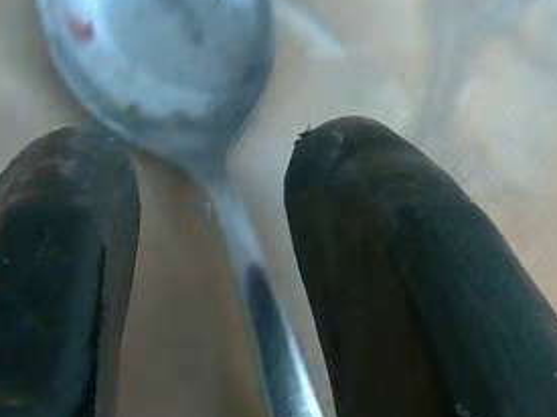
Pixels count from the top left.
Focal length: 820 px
Operator: distance from camera to the handle at 270,361 in cm? Format: JSON
Robot: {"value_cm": 10.5}
Operator: How far from the surface at 276,51 is the handle at 270,361 in cm? Format: JSON
Robot: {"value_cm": 6.8}
Operator: I need to know: is the surface at 280,365 nearer the camera than the surface at 383,213 is? Format: JSON
Robot: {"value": false}
Operator: Seen from the camera, which is farther off, the surface at 75,264 or the surface at 539,203? Format: JSON
Robot: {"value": "surface at 539,203"}
Operator: How far away from the viewer does the surface at 509,142 sit in cm? Format: JSON
Robot: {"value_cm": 15.1}
Operator: How far back from the lens is the surface at 276,51 in cm? Format: JSON
Robot: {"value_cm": 15.2}
Operator: the camera and the surface at 454,140 more than 7 centimetres apart? Format: JSON
Robot: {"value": true}
